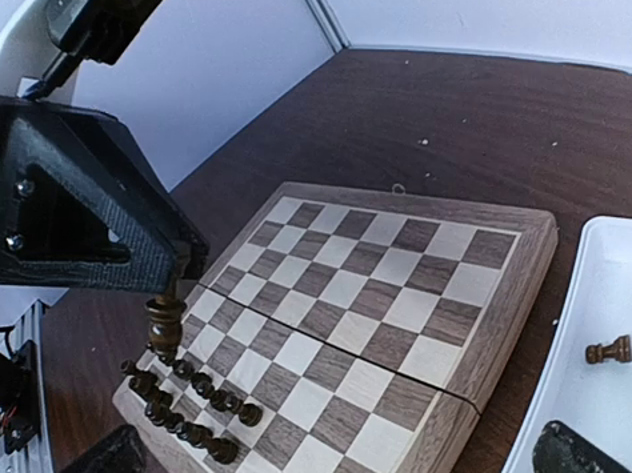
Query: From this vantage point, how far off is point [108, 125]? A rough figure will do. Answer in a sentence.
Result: Point [108, 125] sits about 17 cm away.
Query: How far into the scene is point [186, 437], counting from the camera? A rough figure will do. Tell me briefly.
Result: About 25 cm.
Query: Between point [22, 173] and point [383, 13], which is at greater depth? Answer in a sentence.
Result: My answer is point [383, 13].
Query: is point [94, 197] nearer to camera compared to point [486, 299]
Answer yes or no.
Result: Yes.
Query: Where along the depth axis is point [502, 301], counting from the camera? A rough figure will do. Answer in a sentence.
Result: Point [502, 301] sits about 26 cm away.
